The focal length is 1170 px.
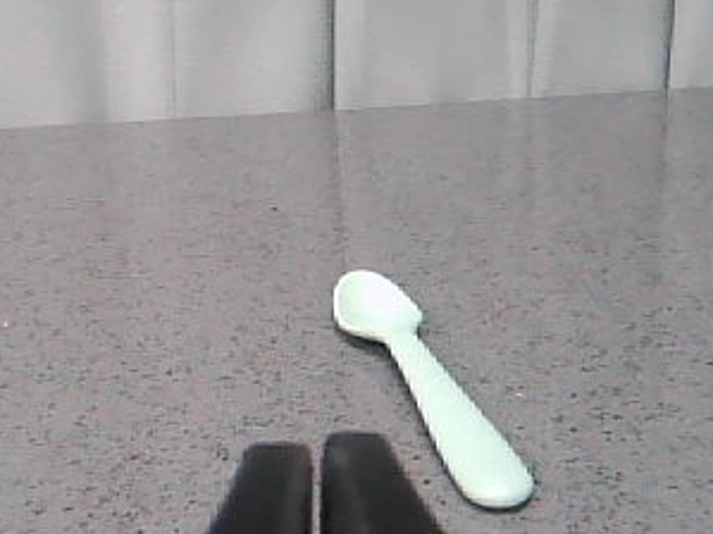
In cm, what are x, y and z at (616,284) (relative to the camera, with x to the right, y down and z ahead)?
(11.0, 0.7, 51.0)

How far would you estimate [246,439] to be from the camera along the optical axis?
395mm

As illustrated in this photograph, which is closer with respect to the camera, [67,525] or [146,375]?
[67,525]

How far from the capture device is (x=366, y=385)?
1.405 ft

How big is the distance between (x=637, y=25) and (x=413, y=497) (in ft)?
2.470

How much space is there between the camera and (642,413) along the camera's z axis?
408 mm

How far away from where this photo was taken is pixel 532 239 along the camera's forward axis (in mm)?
562

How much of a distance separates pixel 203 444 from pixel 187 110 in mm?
433

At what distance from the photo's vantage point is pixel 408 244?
1.835 feet

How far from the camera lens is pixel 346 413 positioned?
410mm

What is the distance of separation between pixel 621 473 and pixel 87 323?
0.224 meters

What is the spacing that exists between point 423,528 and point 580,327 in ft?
1.248

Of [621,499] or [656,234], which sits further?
[656,234]

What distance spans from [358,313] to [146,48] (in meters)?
0.378

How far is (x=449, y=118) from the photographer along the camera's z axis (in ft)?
2.516

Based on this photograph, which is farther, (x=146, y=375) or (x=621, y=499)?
(x=146, y=375)

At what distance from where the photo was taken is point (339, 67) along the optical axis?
78.7cm

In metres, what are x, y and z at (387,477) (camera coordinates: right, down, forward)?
(0.003, 0.019, 0.109)

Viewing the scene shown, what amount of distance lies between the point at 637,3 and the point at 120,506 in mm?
574

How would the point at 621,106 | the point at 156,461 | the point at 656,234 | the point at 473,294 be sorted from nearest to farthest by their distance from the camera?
the point at 156,461, the point at 473,294, the point at 656,234, the point at 621,106

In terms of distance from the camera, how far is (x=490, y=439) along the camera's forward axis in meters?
0.377

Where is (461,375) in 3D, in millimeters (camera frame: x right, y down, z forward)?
(38, 39, 435)

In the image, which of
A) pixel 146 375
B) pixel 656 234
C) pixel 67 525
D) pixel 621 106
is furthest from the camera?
pixel 621 106
